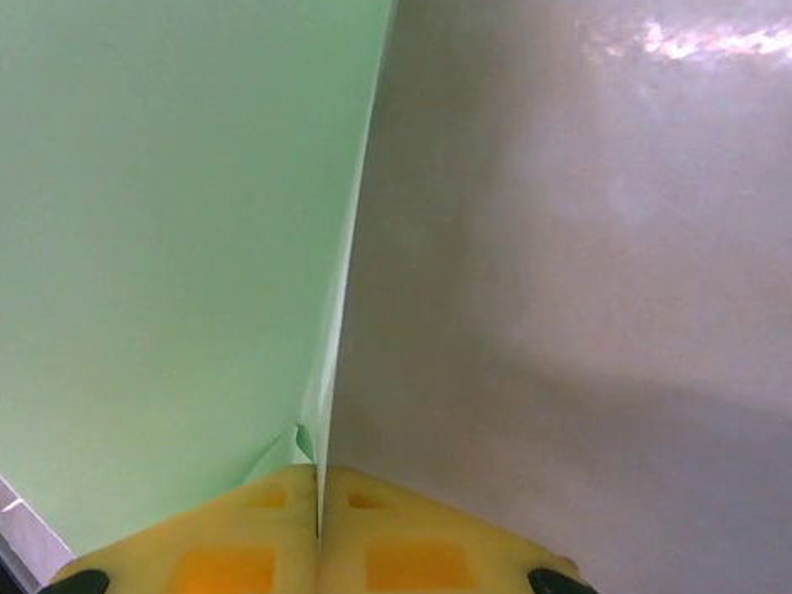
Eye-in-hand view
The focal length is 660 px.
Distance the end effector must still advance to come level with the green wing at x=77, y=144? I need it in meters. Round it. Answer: 0.02
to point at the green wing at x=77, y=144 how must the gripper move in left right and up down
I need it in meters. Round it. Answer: left 0.03; up 0.05
